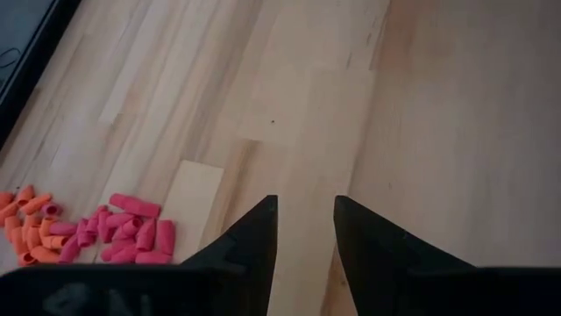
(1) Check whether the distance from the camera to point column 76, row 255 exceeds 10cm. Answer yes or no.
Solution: yes
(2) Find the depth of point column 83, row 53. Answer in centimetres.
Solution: 32.6cm
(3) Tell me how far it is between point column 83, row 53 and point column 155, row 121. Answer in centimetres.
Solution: 16.3cm
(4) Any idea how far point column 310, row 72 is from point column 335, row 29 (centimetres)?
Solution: 4.1cm
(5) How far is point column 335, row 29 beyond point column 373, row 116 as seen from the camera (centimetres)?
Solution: 3.3cm
